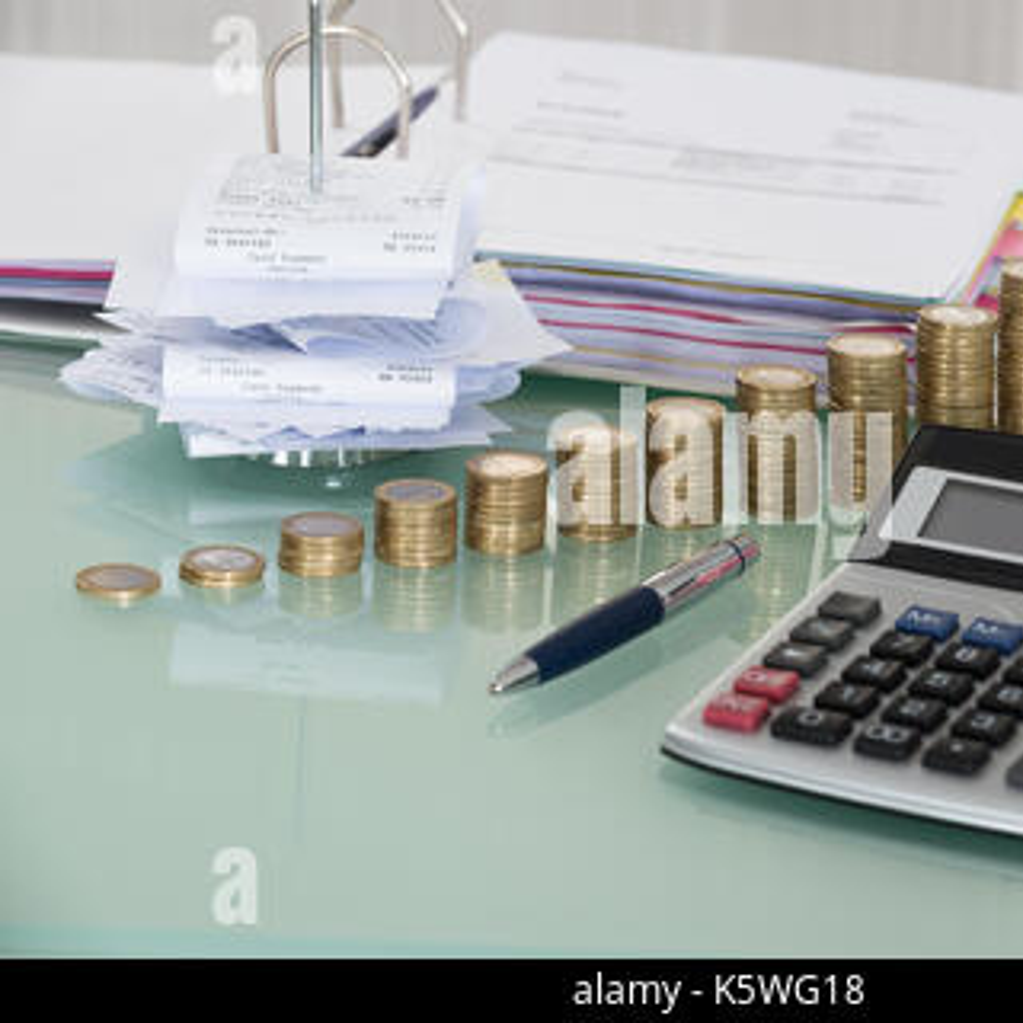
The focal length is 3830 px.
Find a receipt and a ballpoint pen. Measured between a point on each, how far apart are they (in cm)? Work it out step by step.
Receipt: at (324, 222), depth ≈ 108.8 cm
Ballpoint pen: at (628, 615), depth ≈ 97.5 cm
Gap in the image plane ≈ 14.0 cm
Depth gap = 108.8 − 97.5 = 11.3 cm
Distance = √(gap in the image plane² + depth gap²) = √(14.0² + 11.3²) = 18.0 cm
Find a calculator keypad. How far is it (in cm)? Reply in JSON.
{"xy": [979, 701], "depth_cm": 90.2}
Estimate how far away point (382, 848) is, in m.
0.87
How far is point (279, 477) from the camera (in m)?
1.10
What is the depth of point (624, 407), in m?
1.18
